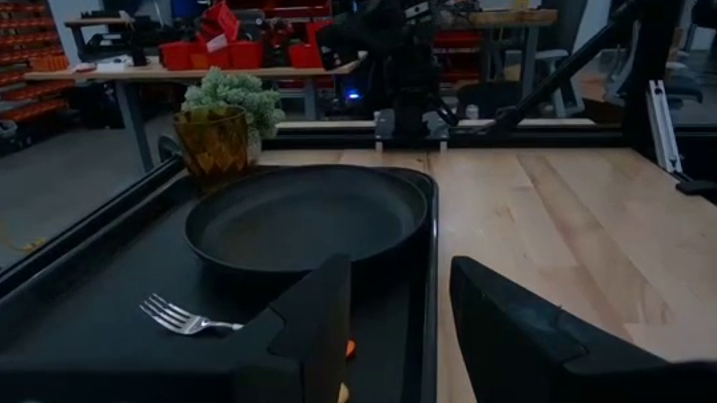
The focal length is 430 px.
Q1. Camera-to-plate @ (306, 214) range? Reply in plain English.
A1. I'd say 0.515 m.

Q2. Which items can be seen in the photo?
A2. A round dark pan or plate, a fork, an amber glass container, a pale green plant, a black tray, a wooden tabletop and red bins are visible.

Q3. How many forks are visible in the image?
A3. One fork.

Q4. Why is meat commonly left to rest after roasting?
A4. Resting helps the meat retain more of its juices when it is carved.

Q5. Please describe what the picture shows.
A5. The picture shows a robot gripper above a work surface holding several household objects, with a cluttered workshop in the background.

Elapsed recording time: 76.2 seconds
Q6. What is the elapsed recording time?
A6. 76.2 seconds.

